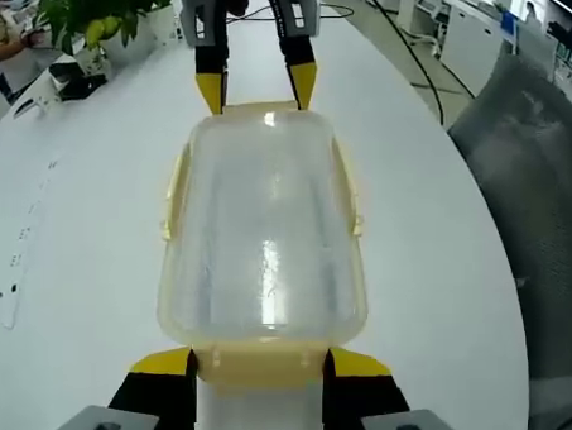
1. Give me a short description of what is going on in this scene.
Two grippers with yellow-and-black fingers are at opposite ends of a clear plastic container with pale yellow edges, over a white tabletop. A leafy green plant stands toward the back left. The background looks like a lab or office, with cables on the floor.
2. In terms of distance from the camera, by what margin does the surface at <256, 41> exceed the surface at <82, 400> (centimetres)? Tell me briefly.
It's 34.6 cm farther away.
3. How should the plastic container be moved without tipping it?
Grip it at both ends and move the two grippers together, keeping it level.
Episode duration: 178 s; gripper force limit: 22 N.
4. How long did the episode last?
The episode lasted 178 s.
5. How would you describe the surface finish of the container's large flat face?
Smooth, translucent and shiny
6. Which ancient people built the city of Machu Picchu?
The Inca
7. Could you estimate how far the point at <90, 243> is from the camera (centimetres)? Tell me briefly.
Roughly 22.8 cm.
